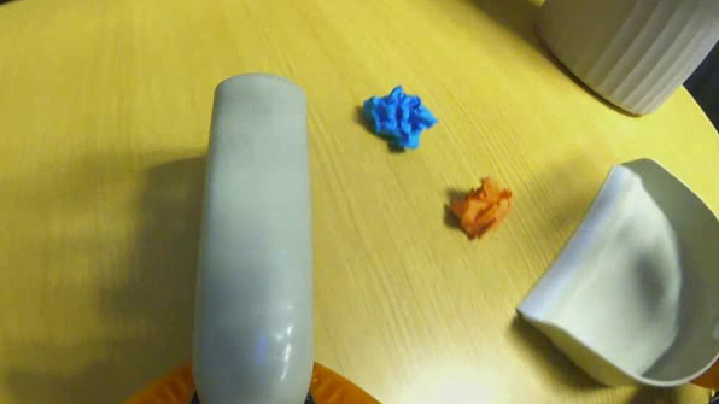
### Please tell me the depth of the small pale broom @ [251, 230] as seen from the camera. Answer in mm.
116mm

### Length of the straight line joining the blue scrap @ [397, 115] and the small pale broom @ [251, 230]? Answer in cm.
18cm

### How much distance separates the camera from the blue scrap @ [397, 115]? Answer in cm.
26cm

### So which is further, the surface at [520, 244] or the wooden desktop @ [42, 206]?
the surface at [520, 244]

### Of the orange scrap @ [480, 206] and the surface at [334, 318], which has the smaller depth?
the surface at [334, 318]

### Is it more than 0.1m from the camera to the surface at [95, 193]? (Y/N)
Y

